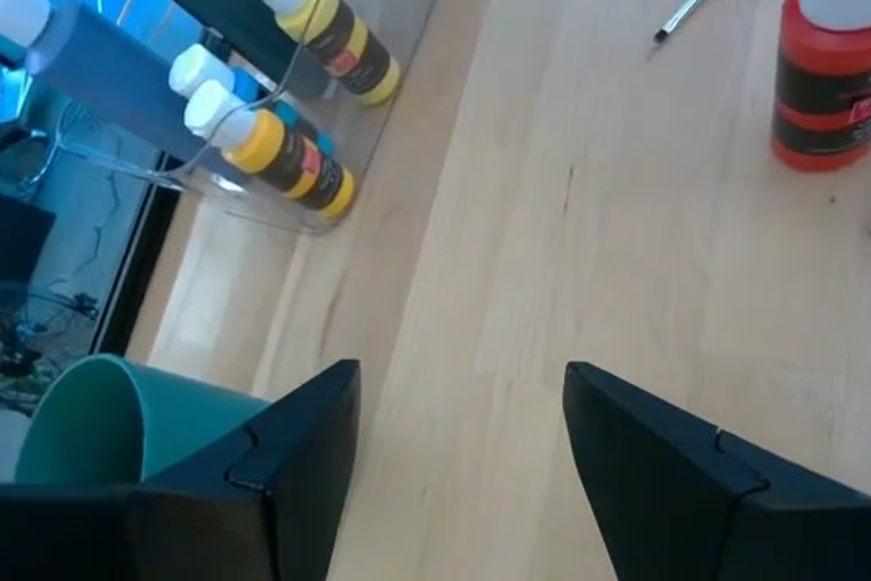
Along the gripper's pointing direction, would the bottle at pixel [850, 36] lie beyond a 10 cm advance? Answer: No
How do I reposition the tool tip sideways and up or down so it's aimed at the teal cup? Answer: Left: 9.8 cm; down: 5.2 cm
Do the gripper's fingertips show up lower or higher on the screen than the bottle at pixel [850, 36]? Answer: Lower
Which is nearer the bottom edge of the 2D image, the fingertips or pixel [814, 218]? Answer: The fingertips
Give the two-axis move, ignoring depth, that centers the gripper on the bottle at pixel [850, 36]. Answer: Right: 10.8 cm; up: 7.1 cm
